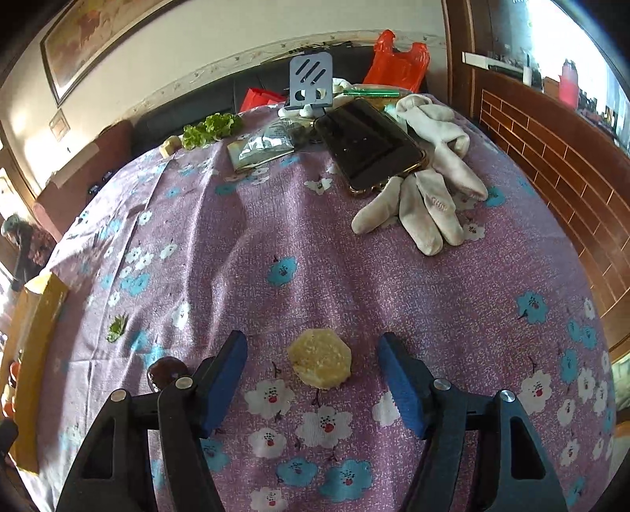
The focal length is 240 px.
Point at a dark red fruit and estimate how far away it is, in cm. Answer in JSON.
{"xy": [167, 372], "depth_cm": 11.3}
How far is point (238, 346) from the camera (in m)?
0.103
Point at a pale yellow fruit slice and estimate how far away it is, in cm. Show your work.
Position in the image: (319, 364)
Endpoints: (298, 378), (342, 340)
Span in pixels = √((342 - 298)² + (378 - 340)²) = 58 px
Actual span ≈ 2.8 cm
Distance = focal length × actual span / span in pixels = 240 × 2.8 / 58 = 11.6 cm
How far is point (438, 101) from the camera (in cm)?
31.1
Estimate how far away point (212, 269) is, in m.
0.174
